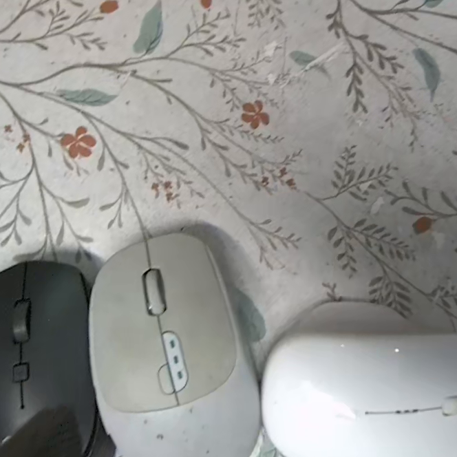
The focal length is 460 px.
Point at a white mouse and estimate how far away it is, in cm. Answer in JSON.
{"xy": [170, 361], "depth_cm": 19.3}
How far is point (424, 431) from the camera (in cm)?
20.9
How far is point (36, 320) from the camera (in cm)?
20.5
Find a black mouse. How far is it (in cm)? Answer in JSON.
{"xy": [28, 310], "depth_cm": 20.5}
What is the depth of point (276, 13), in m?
0.250
